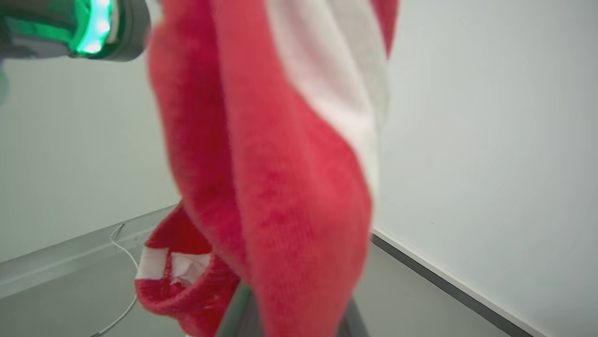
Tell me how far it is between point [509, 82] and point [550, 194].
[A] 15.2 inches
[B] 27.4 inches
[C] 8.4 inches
[C] 8.4 inches
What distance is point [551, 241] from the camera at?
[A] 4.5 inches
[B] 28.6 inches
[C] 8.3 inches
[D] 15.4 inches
[D] 15.4 inches
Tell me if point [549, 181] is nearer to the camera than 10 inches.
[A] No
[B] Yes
[A] No
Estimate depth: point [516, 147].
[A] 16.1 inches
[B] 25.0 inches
[A] 16.1 inches
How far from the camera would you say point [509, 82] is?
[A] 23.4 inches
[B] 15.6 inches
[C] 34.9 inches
[B] 15.6 inches
